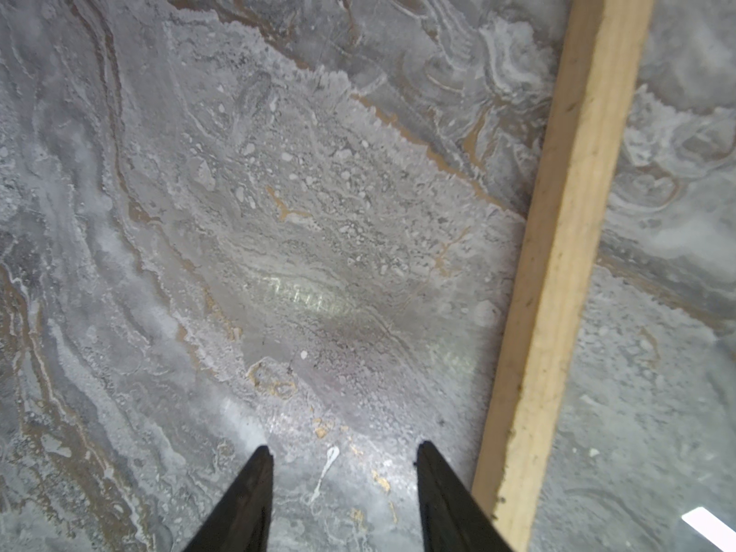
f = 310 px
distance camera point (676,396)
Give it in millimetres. 131 mm
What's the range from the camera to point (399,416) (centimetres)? 13.3 cm
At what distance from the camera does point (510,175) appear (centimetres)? 12.4 cm
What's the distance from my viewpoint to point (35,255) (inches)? 5.0 in
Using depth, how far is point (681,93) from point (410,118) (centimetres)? 9.5 cm
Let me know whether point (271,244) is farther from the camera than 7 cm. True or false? True
